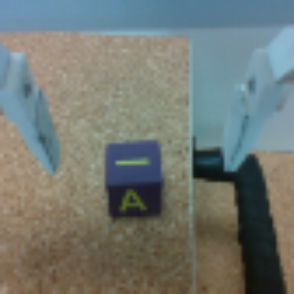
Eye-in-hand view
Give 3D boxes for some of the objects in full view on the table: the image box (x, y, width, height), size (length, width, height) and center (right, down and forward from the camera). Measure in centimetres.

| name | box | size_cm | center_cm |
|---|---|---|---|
| purple cube | [105, 140, 59, 77] | [3.5, 3.4, 3.8] | [-0.8, 2.2, 24.1] |

